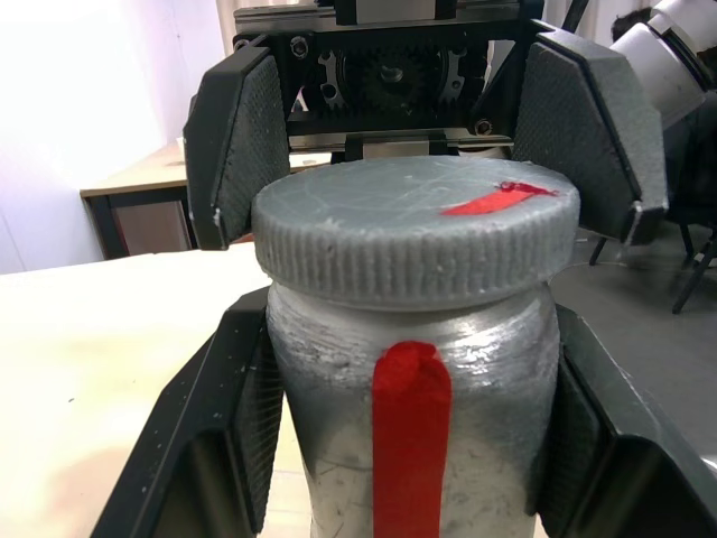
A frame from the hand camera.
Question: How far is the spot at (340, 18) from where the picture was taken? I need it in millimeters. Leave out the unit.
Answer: 109

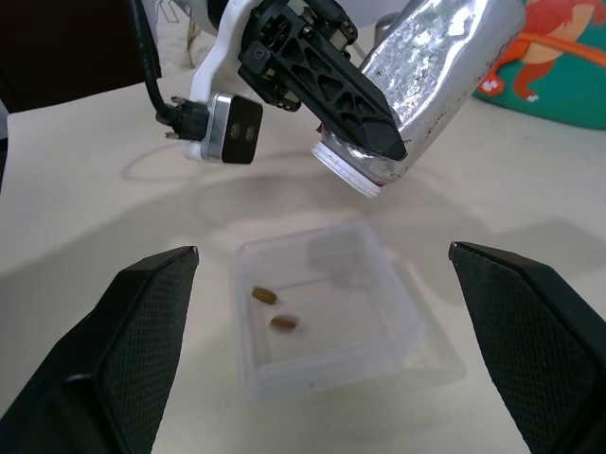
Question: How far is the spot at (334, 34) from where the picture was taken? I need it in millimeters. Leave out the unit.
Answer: 193

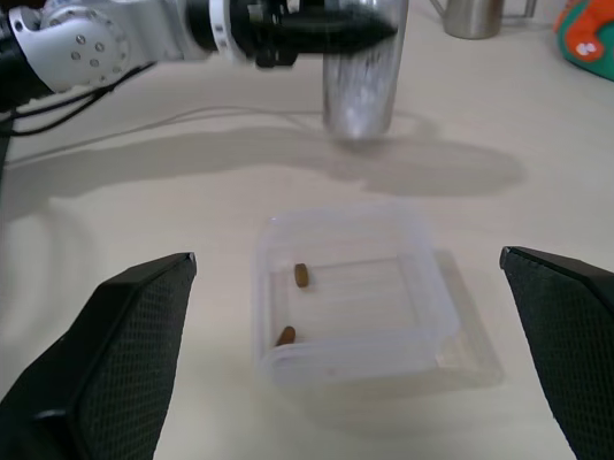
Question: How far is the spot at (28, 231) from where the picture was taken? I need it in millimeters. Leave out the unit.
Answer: 382

